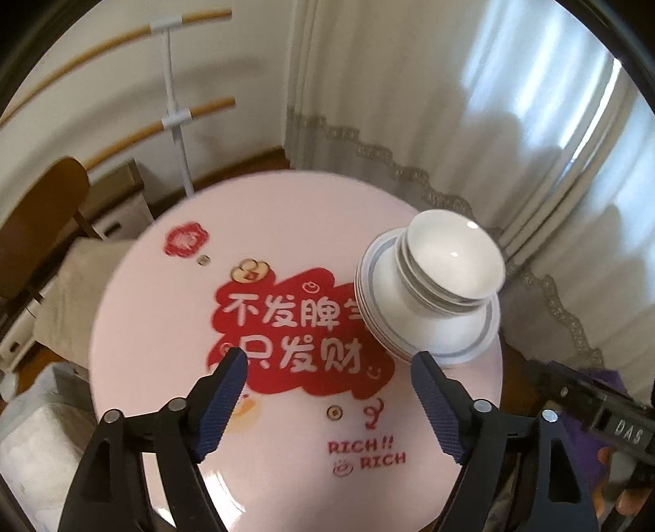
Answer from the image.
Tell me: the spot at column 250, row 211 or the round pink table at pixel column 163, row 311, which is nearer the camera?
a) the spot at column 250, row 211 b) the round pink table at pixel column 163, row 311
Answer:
b)
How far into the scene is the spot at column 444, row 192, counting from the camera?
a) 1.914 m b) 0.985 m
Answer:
b)
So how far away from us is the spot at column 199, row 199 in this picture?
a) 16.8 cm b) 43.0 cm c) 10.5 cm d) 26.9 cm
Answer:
b)
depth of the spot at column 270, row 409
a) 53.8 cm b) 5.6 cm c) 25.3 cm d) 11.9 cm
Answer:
c)
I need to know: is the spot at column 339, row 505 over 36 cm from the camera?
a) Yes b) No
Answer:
b)
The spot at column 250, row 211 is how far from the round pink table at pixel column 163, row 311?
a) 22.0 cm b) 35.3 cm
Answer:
a)
